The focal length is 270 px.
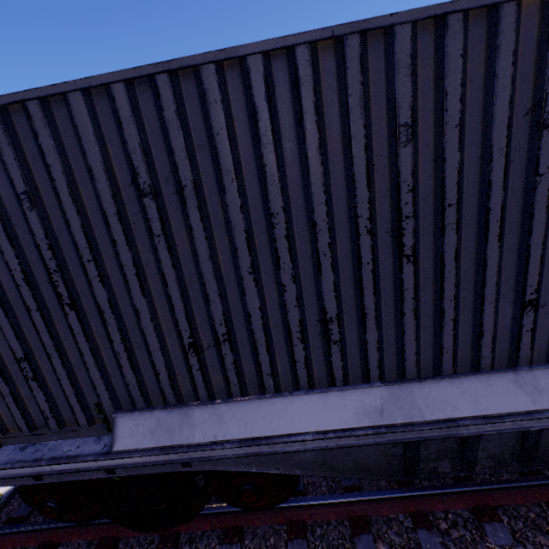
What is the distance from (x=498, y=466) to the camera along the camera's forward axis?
2.29 m

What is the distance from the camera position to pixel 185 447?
2180 millimetres

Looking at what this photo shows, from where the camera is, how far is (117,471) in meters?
2.45

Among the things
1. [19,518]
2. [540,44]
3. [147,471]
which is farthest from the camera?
[19,518]

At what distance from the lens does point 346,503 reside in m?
2.82

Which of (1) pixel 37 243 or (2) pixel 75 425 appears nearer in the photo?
(1) pixel 37 243

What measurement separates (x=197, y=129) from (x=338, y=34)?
0.97 metres

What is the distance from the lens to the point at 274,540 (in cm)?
272

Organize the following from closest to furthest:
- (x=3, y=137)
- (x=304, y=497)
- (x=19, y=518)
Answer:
(x=3, y=137)
(x=304, y=497)
(x=19, y=518)

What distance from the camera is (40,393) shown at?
7.64 ft

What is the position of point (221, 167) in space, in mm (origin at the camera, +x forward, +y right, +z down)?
(1769, -340, -688)

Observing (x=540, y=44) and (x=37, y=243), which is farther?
(x=37, y=243)

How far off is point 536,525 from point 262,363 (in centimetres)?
299

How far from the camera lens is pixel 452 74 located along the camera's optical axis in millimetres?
1582

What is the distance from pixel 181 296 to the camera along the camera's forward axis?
203cm

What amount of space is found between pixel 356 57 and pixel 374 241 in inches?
42.7

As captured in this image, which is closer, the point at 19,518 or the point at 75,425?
the point at 75,425

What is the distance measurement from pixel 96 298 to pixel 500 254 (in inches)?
114

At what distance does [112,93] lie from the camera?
1.67 m

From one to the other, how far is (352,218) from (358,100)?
0.69 meters

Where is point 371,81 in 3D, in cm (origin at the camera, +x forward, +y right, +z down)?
(163, 57, -115)

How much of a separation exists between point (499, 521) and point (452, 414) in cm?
156

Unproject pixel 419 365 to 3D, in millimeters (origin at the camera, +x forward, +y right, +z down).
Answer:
(2162, 1145, 720)
